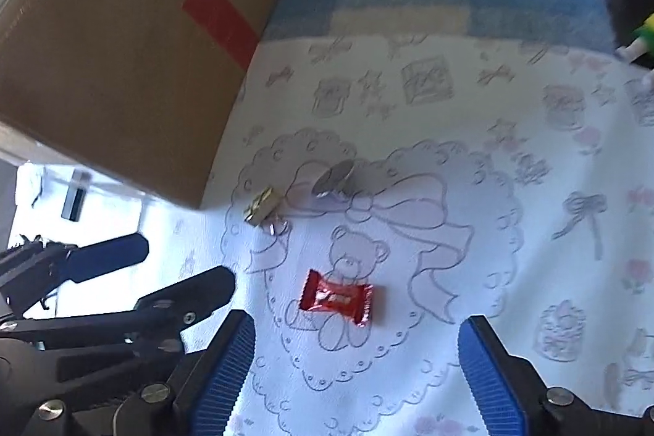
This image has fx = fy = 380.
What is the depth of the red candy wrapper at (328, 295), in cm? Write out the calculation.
Physical span ≈ 4.8 cm
Opposite edges: (303, 288), (371, 307)
Span in pixels = sqrt((371 - 303)^2 + (307 - 288)^2) = 71 px
Distance from the camera = focal length * physical span / span in pixels = 380 * 4.8 / 71 = 25.7 cm
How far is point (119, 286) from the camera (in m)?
0.345
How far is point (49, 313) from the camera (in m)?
0.393
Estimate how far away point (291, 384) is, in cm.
25.7
